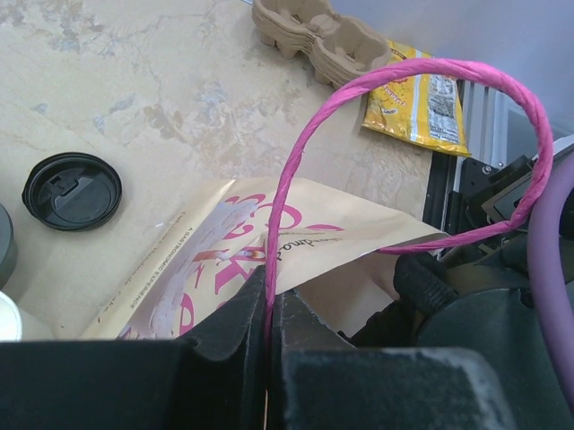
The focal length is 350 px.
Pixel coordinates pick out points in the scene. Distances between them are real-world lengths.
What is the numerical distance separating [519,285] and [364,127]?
0.477 metres

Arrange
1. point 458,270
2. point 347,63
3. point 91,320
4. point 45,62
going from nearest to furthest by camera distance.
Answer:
point 458,270, point 91,320, point 45,62, point 347,63

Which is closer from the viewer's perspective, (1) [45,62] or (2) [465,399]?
(2) [465,399]

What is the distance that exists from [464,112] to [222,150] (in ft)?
1.409

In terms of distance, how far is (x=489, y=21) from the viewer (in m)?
0.558

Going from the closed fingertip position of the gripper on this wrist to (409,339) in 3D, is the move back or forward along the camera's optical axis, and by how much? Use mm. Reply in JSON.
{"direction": "forward", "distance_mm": 22}

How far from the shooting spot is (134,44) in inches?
19.76

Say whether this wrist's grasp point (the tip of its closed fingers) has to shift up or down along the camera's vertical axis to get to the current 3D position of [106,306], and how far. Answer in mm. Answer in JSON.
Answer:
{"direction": "down", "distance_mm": 66}

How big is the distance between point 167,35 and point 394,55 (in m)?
0.369

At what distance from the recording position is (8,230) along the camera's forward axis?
1.024 feet

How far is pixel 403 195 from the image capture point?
0.512 m

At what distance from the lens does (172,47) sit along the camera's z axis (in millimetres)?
516

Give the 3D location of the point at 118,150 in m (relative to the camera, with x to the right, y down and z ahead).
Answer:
(-0.217, -0.085, 0.434)

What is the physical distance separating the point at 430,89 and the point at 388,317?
1.672ft

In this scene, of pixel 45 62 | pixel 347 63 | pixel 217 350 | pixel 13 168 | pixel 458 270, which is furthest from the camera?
pixel 347 63

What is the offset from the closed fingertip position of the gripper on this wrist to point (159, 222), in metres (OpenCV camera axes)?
(-0.149, -0.019, 0.263)

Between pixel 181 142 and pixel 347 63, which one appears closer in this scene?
pixel 181 142

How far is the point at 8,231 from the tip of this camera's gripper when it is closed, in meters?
0.298

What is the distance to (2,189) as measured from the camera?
1.259ft

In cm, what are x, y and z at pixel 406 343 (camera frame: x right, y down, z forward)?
(5.6, 6.2, 17.1)

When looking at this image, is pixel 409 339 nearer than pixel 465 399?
No

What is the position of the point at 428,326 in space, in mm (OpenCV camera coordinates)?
(40, 32, 103)

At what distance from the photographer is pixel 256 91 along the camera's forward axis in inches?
20.51

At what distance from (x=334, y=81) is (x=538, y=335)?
485 millimetres

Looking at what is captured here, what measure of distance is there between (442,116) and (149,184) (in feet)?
1.489

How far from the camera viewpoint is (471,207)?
0.503 m

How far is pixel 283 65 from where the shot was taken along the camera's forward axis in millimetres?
555
